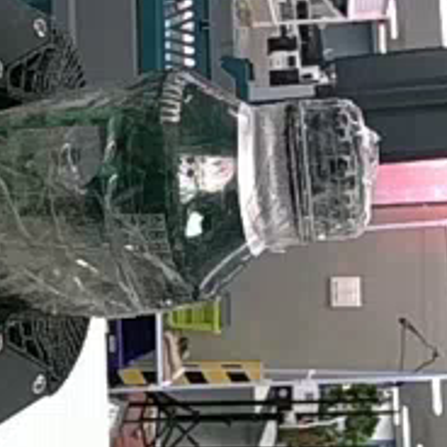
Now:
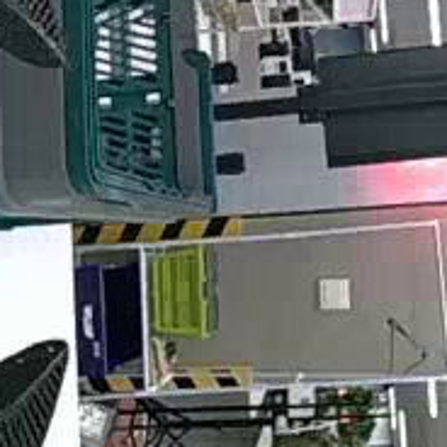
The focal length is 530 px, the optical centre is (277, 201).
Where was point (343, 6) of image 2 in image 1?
[358, 4]
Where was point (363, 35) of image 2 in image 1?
[371, 31]
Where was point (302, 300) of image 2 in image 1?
[314, 297]
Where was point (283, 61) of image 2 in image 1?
[291, 56]
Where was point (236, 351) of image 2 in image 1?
[247, 347]
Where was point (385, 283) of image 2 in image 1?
[396, 281]
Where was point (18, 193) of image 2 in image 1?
moved
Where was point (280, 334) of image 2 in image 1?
[291, 330]
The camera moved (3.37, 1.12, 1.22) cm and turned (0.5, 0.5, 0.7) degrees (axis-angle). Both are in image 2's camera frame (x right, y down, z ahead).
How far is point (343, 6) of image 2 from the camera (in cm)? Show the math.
In image 1: (358, 4)
Lens distortion: small
Corrected for the turn = (358, 4) rotated by (-0.5, -0.5, -0.7) degrees = (351, 9)
Parallax in x = 351 - 343 = 8 px, too small to triangulate
Estimated depth ≈ 238.6 cm
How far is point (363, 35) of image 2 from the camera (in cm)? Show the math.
In image 1: (371, 31)
Lens distortion: small
Corrected for the turn = (371, 31) rotated by (-0.5, -0.5, -0.7) degrees = (364, 35)
Parallax in x = 364 - 363 = 1 px, too small to triangulate
Estimated depth ≈ 742.4 cm
